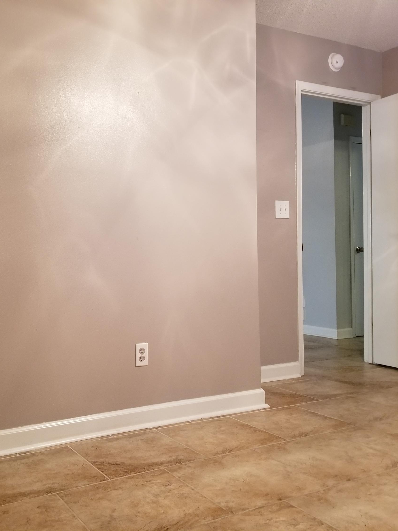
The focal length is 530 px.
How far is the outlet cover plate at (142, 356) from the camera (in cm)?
271.9
